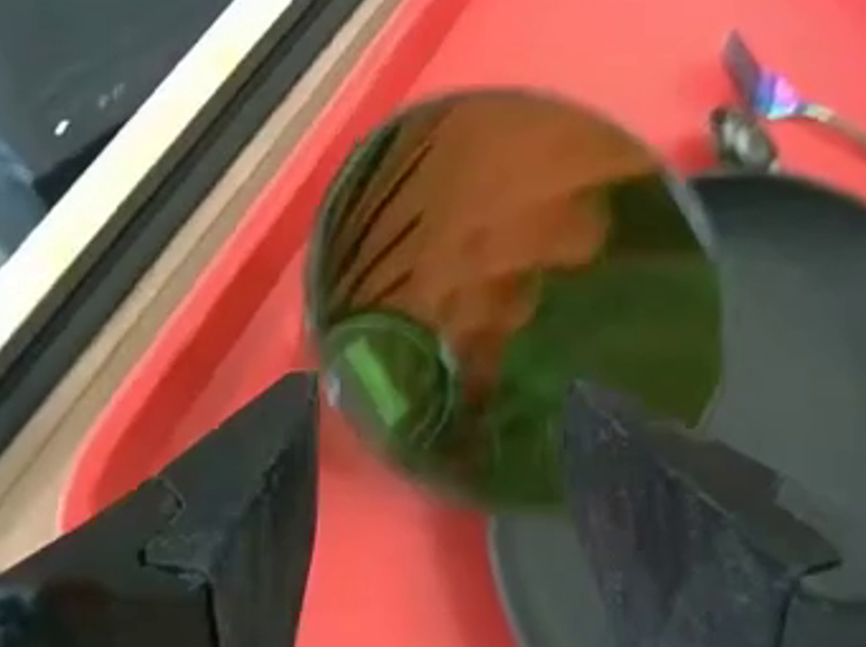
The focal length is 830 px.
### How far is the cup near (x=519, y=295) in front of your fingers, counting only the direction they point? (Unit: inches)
approximately 3 inches

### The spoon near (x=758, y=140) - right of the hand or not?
yep

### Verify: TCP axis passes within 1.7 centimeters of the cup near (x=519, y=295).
nope

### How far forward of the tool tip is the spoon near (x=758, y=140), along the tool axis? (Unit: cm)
approximately 27 centimeters

